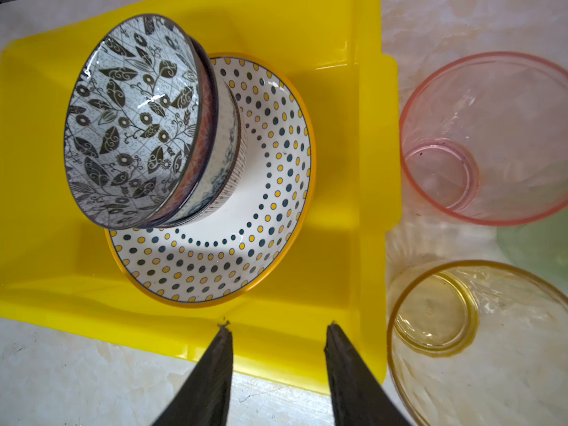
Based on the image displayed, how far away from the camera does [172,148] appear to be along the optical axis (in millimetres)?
185

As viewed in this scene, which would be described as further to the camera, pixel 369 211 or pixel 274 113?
pixel 274 113

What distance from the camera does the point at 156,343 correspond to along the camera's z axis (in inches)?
5.95

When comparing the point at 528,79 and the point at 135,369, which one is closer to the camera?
the point at 528,79

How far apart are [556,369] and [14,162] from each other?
44.1cm

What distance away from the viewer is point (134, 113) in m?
0.18

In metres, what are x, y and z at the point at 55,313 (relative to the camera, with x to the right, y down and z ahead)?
(-0.169, 0.070, 0.176)

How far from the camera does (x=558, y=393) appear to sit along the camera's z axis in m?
0.12

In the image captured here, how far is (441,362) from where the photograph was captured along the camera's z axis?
0.19m

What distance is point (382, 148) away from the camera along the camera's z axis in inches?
4.96

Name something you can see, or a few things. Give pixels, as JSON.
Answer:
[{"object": "amber tumbler", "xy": [500, 350]}, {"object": "pink tumbler", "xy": [500, 136]}]

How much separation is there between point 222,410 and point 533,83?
197 millimetres

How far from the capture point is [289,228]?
0.18m

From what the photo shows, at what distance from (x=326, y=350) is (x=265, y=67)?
0.19 m

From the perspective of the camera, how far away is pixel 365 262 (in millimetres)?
123

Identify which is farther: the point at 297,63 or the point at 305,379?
the point at 297,63

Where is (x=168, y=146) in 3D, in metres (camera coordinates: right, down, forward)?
(-0.092, -0.050, 0.186)

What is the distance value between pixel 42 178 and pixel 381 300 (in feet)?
1.18
